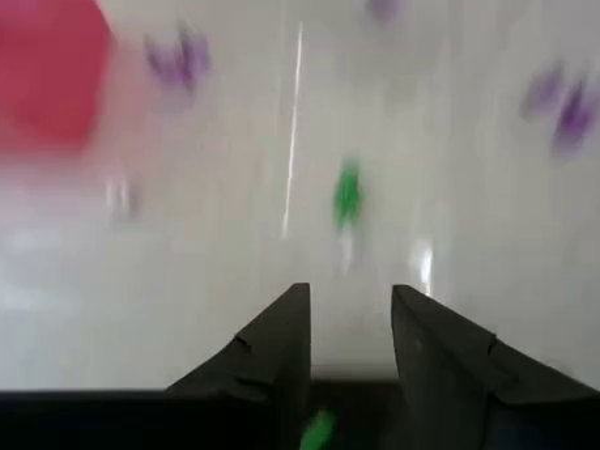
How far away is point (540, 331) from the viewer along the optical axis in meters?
0.230

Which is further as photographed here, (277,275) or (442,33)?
(442,33)

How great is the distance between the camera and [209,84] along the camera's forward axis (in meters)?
0.296

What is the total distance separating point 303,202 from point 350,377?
0.354 feet

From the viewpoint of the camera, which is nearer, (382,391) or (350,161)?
(382,391)

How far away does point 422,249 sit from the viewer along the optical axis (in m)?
0.249

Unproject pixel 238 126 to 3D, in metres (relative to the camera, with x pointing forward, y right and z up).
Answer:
(0.285, -0.041, 0.066)

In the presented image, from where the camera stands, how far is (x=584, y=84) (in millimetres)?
260

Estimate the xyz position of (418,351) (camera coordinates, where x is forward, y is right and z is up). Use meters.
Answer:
(0.084, 0.024, -0.025)

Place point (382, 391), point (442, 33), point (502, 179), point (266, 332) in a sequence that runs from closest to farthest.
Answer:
point (266, 332) → point (382, 391) → point (502, 179) → point (442, 33)

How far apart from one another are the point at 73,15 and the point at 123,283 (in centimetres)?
17.7

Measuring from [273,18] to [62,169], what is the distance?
181 mm

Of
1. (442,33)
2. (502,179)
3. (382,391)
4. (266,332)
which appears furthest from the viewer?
(442,33)

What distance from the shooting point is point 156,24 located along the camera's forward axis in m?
0.315

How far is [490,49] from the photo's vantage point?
27.5 cm

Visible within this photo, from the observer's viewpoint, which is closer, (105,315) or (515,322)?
(515,322)

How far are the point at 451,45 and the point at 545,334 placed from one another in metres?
0.191

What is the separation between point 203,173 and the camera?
0.280m

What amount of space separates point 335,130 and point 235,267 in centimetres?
10.8

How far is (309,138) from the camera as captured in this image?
276mm

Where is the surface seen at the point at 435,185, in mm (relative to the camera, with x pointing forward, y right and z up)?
(258, 84, 24)

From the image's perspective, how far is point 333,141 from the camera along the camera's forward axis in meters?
0.273

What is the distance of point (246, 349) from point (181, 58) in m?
0.282
